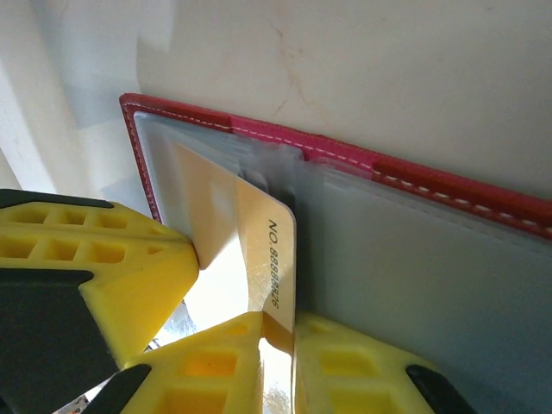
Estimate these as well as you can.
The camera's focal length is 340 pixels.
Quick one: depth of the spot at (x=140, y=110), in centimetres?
11.6 cm

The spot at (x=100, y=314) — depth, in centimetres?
9.2 cm

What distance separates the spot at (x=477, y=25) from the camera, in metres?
0.044 m

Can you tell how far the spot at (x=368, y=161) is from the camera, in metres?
0.063 m

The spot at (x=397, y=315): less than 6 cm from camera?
No

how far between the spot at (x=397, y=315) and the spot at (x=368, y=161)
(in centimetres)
3.4 cm

